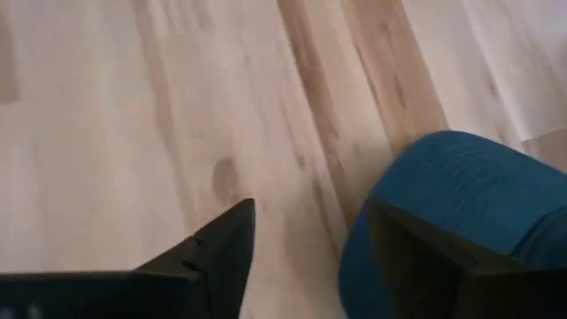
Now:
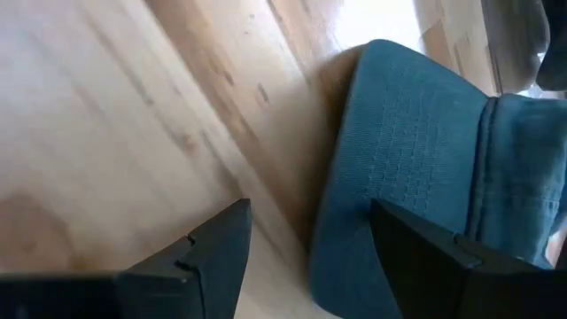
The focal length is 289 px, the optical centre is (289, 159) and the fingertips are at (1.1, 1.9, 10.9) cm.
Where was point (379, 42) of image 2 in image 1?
[453, 132]
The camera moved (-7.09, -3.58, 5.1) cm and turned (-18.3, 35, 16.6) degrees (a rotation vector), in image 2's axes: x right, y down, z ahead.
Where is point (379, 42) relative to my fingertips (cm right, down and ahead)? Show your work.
In image 1: (453, 132)
Lens distortion: small
With the camera's turn undone = (453, 132) rotated by (18.3, -35, -16.6) degrees = (241, 20)
Parallax in x = 241 - 379 = -138 px
Pixels from centre = 241 - 289 = -48 px
Depth = (focal length × move right - pixels from centre × move ahead) / parallax = (289 × (-7.09) - (-48) × 5.1) / (-138) = (-2049.01 - (-244.8)) / (-138) = -1804.21 / (-138) = 13.1 cm
Right of the camera = (x - centre x) × depth / focal length = (379 - 289) × 13.1 / 289 = 4.1 cm
Down from the camera = (y - centre y) × depth / focal length = (42 - 159) × 13.1 / 289 = -5.3 cm
Offset = (right, down, depth) - fingertips = (4.1, -5.3, 13.1) - (1.1, 1.9, 10.9) = (3.0, -7.2, 2.2) cm
Between the fingers? no
